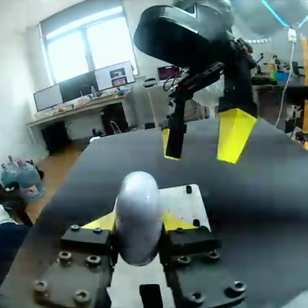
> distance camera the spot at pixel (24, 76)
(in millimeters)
2104
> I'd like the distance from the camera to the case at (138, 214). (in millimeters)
76
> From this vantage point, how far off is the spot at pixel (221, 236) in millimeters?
212
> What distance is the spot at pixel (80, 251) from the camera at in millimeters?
66
